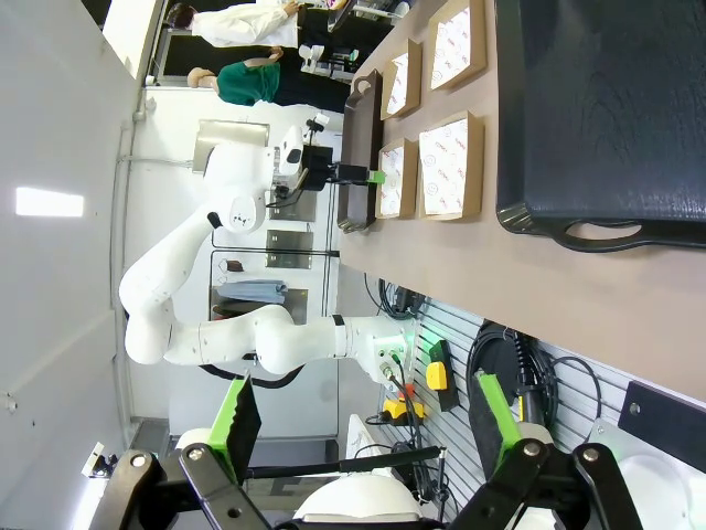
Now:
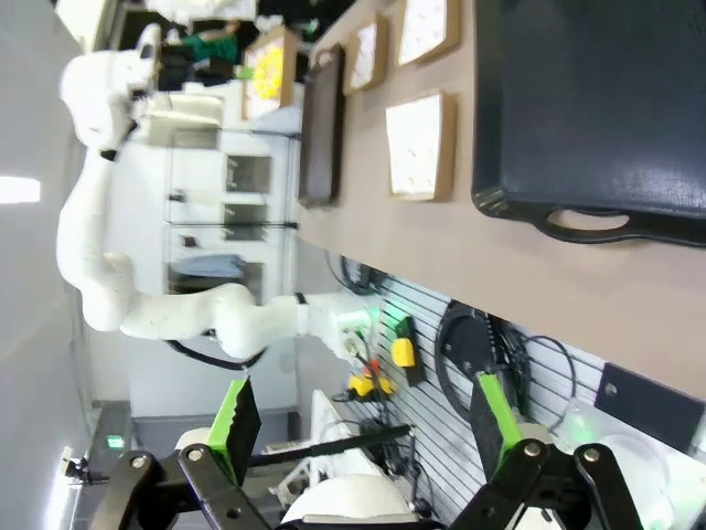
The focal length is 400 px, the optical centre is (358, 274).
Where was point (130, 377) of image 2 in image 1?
[169, 395]
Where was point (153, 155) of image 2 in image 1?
[198, 179]
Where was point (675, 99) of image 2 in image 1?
[682, 106]
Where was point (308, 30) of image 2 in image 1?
[349, 60]
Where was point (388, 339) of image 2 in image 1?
[423, 363]
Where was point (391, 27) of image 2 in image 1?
[423, 53]
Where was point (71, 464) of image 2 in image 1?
[100, 458]
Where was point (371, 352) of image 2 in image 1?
[406, 376]
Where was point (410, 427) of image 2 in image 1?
[440, 450]
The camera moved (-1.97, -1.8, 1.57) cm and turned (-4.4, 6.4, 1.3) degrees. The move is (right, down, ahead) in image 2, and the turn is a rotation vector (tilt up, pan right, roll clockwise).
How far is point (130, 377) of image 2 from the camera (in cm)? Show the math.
In image 1: (169, 395)
Lens distortion: too large to triangulate
Estimated depth ≈ 386.0 cm
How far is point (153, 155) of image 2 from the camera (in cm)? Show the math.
In image 1: (198, 179)
Lens distortion: too large to triangulate
Estimated depth ≈ 371.7 cm
